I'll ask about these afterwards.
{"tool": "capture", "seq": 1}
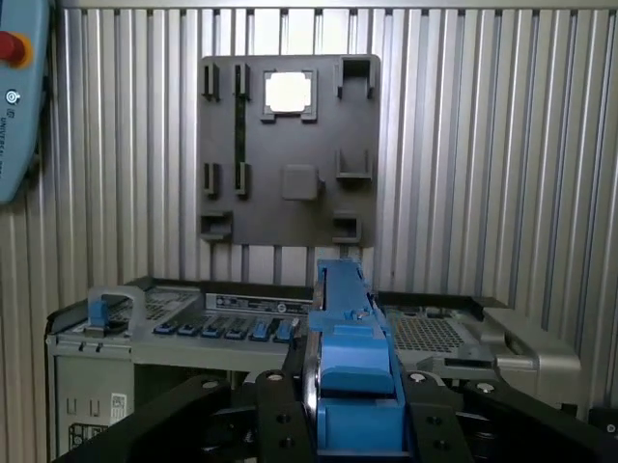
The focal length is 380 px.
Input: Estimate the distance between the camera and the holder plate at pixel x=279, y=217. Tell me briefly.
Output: Approximately 0.446 m.
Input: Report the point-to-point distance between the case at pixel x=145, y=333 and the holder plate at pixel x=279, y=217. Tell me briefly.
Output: 0.194 m
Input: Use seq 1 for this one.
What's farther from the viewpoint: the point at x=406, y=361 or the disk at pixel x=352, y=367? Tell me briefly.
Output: It would be the point at x=406, y=361.
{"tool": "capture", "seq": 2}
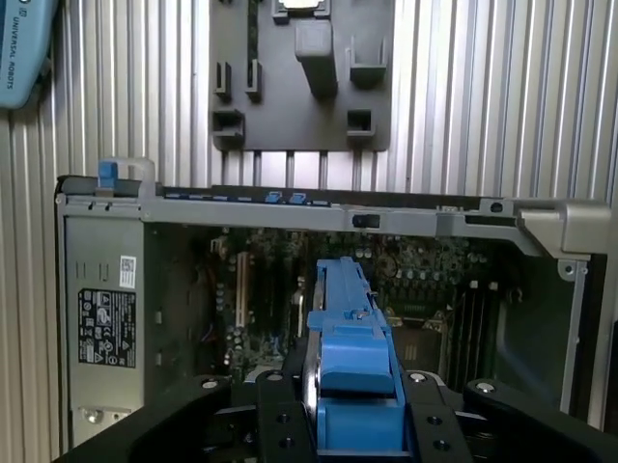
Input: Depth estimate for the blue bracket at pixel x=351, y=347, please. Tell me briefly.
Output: It's roughly 0.109 m from the lens.
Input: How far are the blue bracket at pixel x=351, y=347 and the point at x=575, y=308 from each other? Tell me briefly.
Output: Around 0.266 m.
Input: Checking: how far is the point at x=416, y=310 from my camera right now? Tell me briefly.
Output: 0.438 m, roughly.
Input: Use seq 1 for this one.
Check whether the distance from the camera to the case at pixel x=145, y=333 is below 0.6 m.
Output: yep
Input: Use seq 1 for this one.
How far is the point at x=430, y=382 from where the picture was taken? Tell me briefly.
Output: It's about 0.112 m away.
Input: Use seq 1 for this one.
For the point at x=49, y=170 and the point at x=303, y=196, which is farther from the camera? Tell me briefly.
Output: the point at x=49, y=170
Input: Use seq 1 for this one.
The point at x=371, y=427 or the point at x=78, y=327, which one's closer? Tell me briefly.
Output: Going with the point at x=371, y=427.
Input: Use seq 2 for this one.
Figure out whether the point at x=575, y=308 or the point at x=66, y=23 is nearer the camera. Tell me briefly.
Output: It looks like the point at x=575, y=308 is nearer.
